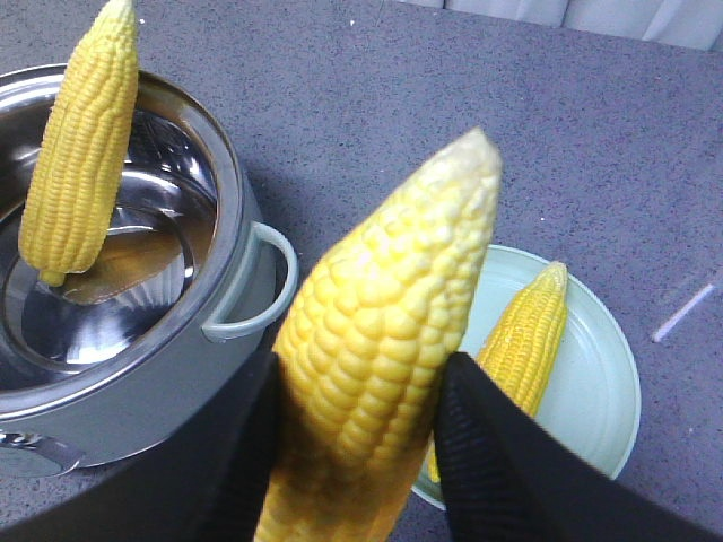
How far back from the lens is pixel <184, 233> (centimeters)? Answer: 42.9 cm
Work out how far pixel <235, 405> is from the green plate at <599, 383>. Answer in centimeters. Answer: 35.6 cm
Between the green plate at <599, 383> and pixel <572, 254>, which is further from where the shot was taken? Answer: pixel <572, 254>
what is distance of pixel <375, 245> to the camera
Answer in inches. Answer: 4.2 in
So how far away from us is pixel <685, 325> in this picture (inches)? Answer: 16.5 in
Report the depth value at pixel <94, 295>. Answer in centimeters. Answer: 41.8 cm
